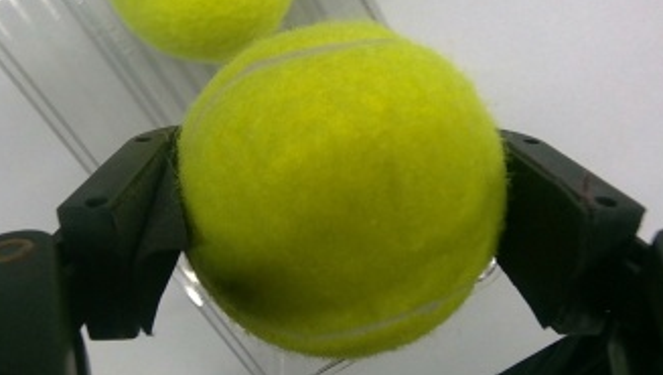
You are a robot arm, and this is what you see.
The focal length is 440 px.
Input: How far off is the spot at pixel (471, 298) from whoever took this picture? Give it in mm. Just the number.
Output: 247
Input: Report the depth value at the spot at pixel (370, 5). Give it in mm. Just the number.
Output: 196
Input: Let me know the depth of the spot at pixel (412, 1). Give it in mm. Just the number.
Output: 198
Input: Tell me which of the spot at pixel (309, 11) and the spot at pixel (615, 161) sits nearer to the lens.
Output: spot at pixel (309, 11)
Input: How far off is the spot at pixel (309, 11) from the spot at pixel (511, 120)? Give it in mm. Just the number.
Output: 112
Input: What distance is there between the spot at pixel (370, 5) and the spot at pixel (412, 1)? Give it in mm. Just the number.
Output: 19
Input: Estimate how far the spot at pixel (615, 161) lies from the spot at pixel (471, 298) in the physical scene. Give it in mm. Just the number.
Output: 104
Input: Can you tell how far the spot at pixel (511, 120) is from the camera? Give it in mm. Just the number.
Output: 220
